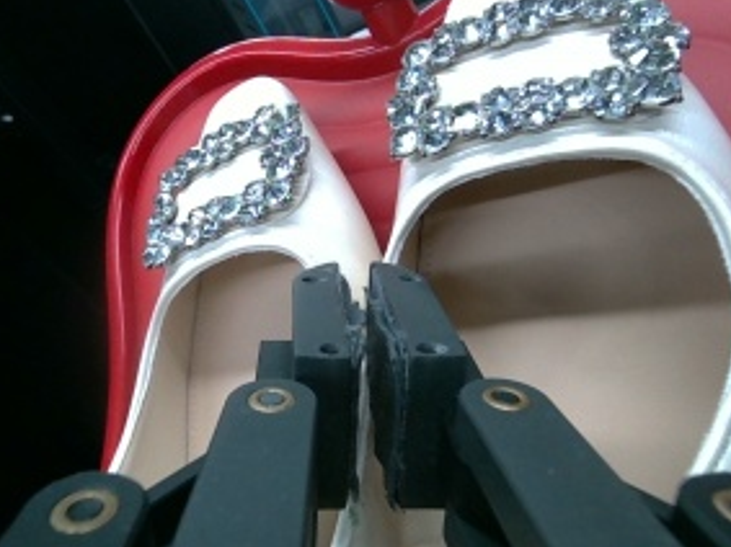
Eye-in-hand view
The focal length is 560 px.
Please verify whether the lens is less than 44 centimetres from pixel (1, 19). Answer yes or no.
no

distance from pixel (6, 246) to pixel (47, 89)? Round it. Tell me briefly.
Roughly 33 centimetres.

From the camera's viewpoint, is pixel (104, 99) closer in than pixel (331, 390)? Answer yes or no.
no

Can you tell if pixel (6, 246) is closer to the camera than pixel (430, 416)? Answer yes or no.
no

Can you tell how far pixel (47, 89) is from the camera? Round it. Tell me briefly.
The camera is 106 centimetres from pixel (47, 89).

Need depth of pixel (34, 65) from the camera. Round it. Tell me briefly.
It's 103 centimetres away.

